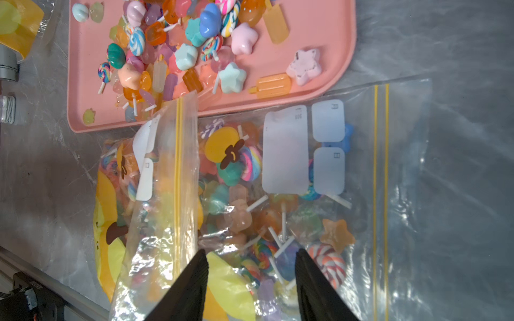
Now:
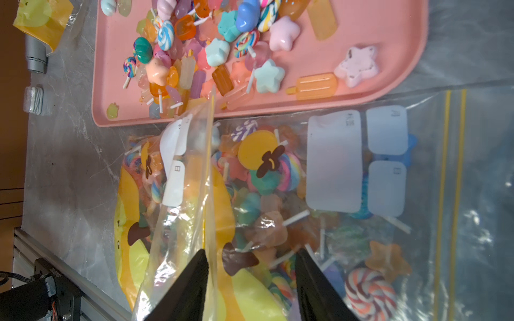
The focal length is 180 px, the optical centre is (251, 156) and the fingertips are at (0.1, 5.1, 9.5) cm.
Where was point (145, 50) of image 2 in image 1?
[117, 56]
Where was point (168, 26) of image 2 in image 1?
[139, 32]
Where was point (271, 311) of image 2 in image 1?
[237, 288]
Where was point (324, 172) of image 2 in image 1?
[278, 160]
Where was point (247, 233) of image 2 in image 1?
[217, 222]
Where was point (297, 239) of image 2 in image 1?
[261, 223]
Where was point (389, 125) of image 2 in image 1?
[330, 116]
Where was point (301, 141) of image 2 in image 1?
[259, 134]
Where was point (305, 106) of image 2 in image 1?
[263, 104]
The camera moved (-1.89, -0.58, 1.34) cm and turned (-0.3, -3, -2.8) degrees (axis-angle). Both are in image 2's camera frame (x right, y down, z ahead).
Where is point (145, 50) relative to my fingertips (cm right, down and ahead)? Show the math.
Same point in image 1: (117, 56)
Lens distortion: small
Without the rotation = (117, 56) rotated by (0.3, 3, 2.8) degrees = (136, 52)
Disparity in x = 136 - 145 = -9 px, too small to triangulate
Depth by eye ≈ 19.9 cm
Right of the camera ≈ -11.7 cm
Down from the camera ≈ -11.0 cm
From the fingertips = (right, down, depth) - fingertips = (-11.7, -11.0, 19.9) - (0.1, 5.1, 9.5) = (-11.8, -16.1, 10.4) cm
Between the fingers? no
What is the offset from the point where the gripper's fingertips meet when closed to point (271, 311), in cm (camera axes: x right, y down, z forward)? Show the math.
Same point in image 1: (237, 288)
Lens distortion: small
Without the rotation = (237, 288) rotated by (0.3, 3, 2.8) degrees = (240, 285)
Disparity in x = 240 - 271 = -31 px
Pixels from centre = 240 - 251 = -11 px
Depth = (focal length · move right - pixels from centre · move ahead) / disparity = (180 · (-1.89) - (-11) · 1.34) / (-31) = (-340.2 - (-14.74)) / (-31) = -325.46 / (-31) = 10.5 cm
Right of the camera ≈ 1.2 cm
Down from the camera ≈ 8.4 cm
From the fingertips = (right, down, depth) - fingertips = (1.2, 8.4, 10.5) - (0.1, 5.1, 9.5) = (1.1, 3.3, 1.0) cm
Between the fingers? no
